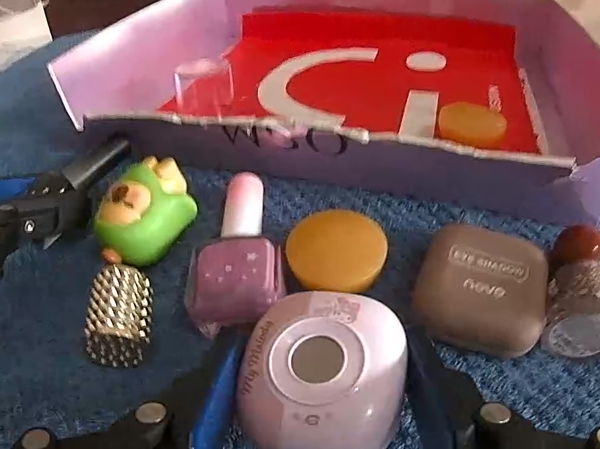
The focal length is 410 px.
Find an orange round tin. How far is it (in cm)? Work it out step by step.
Pixel: (337, 251)
Opposite edges: (283, 247), (387, 253)
Apparent span = sqrt((387 - 283)^2 + (253 - 247)^2) = 104 px
Physical span: about 3.8 cm
Distance = focal length * physical span / apparent span = 410 * 3.8 / 104 = 15.0 cm
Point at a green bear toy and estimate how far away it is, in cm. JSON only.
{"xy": [143, 214], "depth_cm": 15.2}
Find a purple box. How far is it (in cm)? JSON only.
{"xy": [595, 65], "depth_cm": 17.3}
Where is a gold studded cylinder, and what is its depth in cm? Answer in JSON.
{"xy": [118, 314], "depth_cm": 12.6}
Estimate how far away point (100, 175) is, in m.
0.187
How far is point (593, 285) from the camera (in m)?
0.116
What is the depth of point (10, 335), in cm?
14.2
